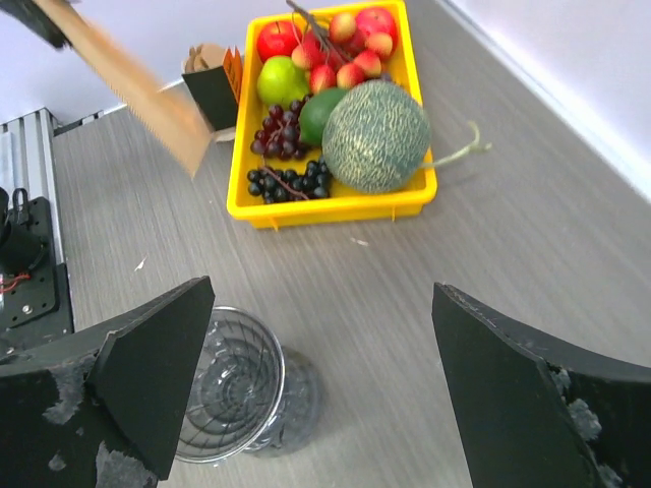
Please indicate whether the green melon at (376, 142) is to the left or right of the robot's gripper in the image. Return JSON.
=> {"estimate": "right"}
Is 16 inches of forward travel too little to carry the fingertips to the point where they line up with the green melon at (376, 142)? Return JSON.
=> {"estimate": false}
Which way along the left-right axis of the frame is the hand from the yellow fruit tray at (347, 203)? Return JSON.
=> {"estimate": "left"}
If the gripper travels 20 inches the way it's pointing, do its fingertips stop short of the point level with the yellow fruit tray at (347, 203)? Return JSON.
=> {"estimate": false}
